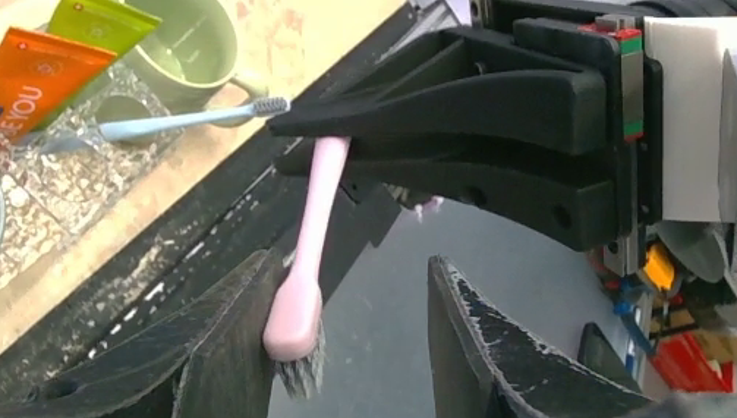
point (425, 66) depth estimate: 21.9 cm.
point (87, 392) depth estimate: 7.2 cm.
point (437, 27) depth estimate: 83.2 cm.
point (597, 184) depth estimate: 17.4 cm.
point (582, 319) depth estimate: 83.9 cm.
